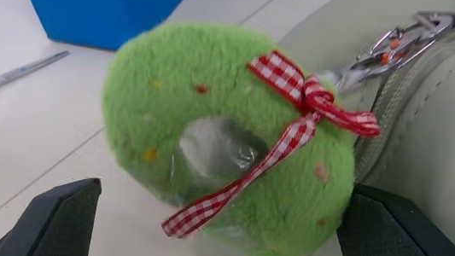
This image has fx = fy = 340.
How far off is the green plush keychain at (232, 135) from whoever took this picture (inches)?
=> approx. 3.2 inches
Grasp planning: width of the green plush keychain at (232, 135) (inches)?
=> approx. 2.6 inches
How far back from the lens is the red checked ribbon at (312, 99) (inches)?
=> approx. 2.8 inches
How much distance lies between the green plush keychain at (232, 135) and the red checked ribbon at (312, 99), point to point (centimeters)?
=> approx. 1.9 centimeters
